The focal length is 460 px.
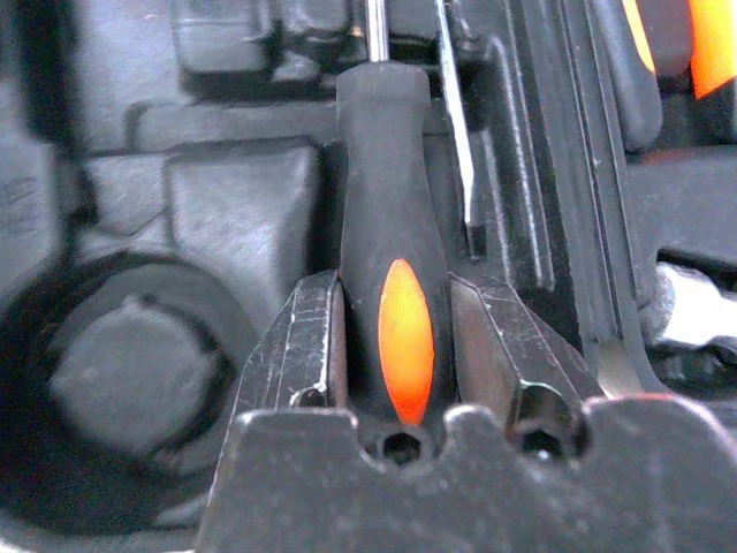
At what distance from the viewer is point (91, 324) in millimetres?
90

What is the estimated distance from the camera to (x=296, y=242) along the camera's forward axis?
0.10 m

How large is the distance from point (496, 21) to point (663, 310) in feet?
0.29

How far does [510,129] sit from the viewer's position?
4.63 inches

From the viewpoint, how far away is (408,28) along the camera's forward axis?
115 millimetres

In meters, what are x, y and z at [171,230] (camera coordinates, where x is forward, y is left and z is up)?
(0.096, 0.040, 0.009)

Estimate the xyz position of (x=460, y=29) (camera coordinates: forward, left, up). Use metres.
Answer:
(0.117, -0.025, 0.064)

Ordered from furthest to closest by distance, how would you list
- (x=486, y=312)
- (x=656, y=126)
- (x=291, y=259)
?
(x=656, y=126) → (x=291, y=259) → (x=486, y=312)

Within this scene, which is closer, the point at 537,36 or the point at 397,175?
the point at 397,175

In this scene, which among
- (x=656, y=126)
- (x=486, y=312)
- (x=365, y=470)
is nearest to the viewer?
(x=365, y=470)

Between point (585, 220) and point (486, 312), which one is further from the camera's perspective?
point (585, 220)

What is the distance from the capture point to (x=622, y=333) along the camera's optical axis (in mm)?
111

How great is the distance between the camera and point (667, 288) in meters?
0.12

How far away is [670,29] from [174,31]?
0.449ft

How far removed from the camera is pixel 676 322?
12.3 cm

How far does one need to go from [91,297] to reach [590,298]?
0.368ft

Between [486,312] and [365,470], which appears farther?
[486,312]

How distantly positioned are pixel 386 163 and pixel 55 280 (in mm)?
70

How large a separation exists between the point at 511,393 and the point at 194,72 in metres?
0.10

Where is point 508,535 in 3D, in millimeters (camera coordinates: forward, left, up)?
(42, -14, -24)

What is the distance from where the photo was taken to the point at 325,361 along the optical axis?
0.210 feet

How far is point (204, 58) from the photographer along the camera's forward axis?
105 millimetres

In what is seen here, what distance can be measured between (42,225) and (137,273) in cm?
2.0
